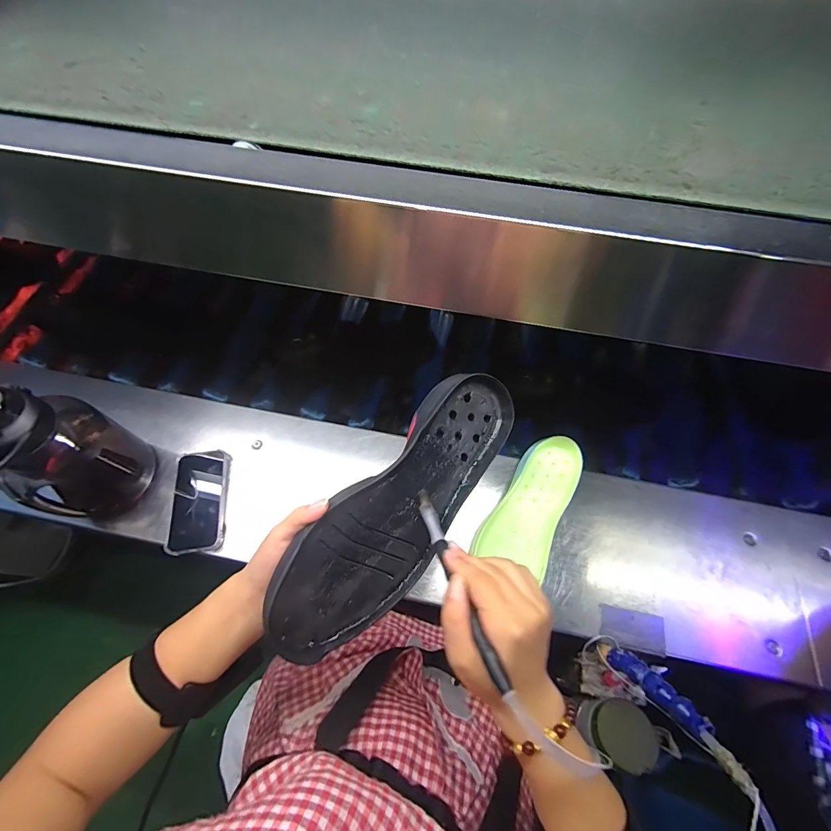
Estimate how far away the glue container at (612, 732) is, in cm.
51.3
